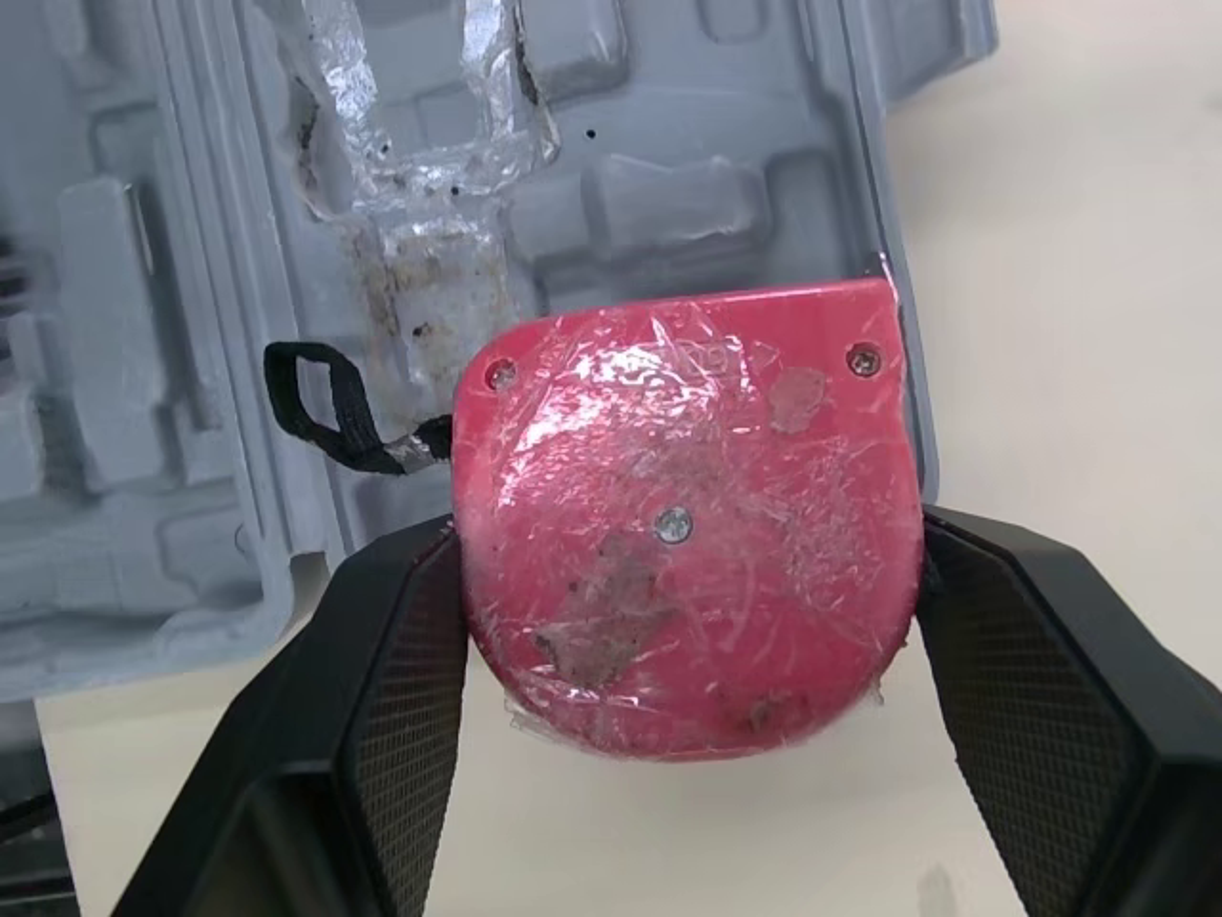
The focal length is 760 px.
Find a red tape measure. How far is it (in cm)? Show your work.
Position in the image: (686, 554)
Opposite edges: (463, 552), (921, 505)
Apparent size = √((921 - 463)² + (552 - 505)²) = 460 px
Real size ≈ 5.5 cm
Distance = focal length × real size / apparent size = 760 × 5.5 / 460 = 9.1 cm
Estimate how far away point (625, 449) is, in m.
0.091
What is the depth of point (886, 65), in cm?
13.5
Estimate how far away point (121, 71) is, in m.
0.158
